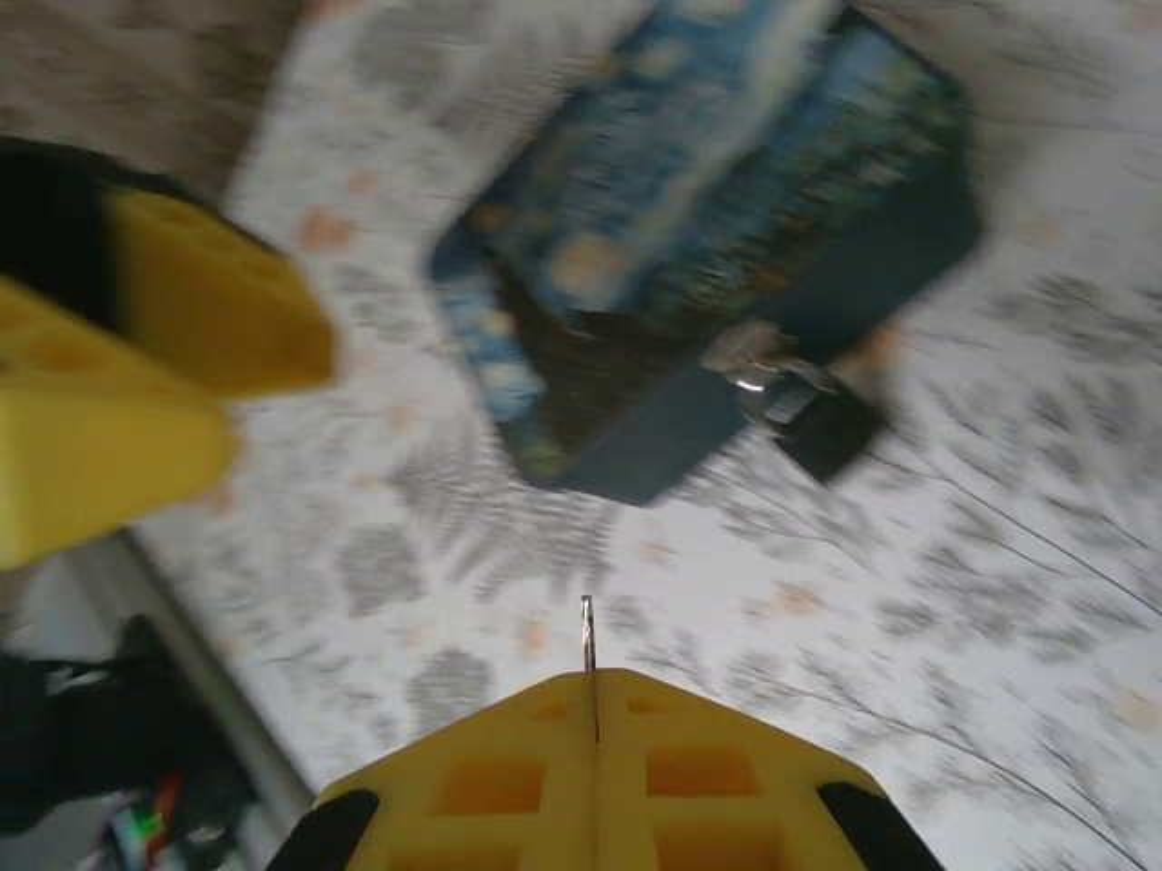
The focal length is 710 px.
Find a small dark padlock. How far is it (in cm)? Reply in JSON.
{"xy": [821, 425], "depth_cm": 23.5}
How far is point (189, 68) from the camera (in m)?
0.606
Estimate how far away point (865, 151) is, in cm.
19.5
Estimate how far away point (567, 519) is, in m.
0.318
